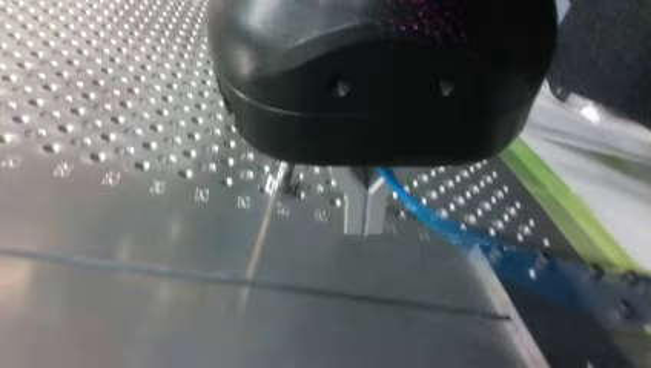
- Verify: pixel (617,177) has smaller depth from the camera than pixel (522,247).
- no
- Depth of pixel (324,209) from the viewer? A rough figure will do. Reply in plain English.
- 10 inches from the camera.
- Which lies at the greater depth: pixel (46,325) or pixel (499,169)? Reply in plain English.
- Pixel (499,169) lies farther out.
